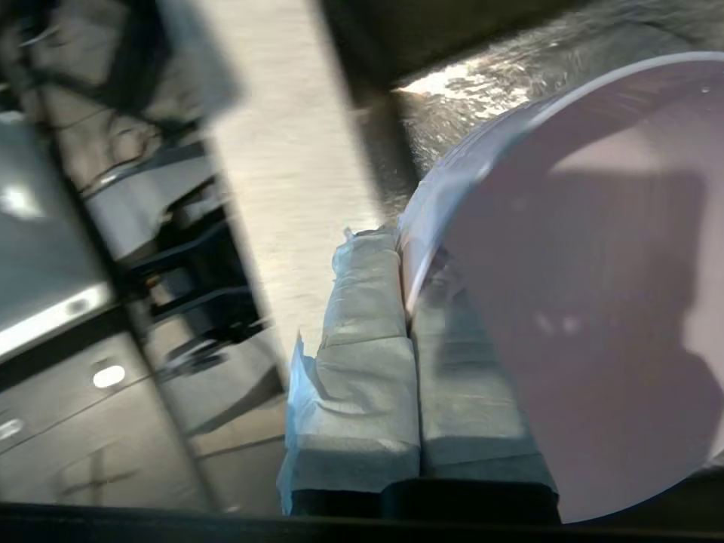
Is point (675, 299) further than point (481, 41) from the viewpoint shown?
No

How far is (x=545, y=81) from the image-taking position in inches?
19.13

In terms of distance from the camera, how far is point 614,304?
17.1 cm

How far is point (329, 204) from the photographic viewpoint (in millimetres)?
337

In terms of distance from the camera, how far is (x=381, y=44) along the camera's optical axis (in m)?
0.454

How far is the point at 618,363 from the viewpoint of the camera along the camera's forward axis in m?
0.170

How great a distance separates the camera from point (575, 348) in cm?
17.3

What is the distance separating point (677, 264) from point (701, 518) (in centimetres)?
37.2

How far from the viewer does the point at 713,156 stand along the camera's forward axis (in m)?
0.142

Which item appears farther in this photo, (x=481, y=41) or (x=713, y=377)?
(x=481, y=41)

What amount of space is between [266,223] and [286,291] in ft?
0.162

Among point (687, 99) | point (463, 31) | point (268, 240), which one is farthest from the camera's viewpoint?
point (463, 31)

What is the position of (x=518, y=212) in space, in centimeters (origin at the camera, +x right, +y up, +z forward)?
(4.9, 1.9, 15.5)

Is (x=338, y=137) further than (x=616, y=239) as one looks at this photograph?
Yes

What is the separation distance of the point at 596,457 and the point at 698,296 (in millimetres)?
62

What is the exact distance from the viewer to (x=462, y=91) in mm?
503

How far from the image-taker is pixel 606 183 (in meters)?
0.156

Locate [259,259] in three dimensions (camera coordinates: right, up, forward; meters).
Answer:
(-0.072, 0.008, 0.337)

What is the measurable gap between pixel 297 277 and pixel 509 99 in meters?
0.311

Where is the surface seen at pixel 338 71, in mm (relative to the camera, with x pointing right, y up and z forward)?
(-17, 143, 347)

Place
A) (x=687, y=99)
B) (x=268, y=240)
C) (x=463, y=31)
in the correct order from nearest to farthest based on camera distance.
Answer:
(x=687, y=99) < (x=268, y=240) < (x=463, y=31)

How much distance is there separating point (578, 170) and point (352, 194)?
199mm

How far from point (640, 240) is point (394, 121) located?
0.342m
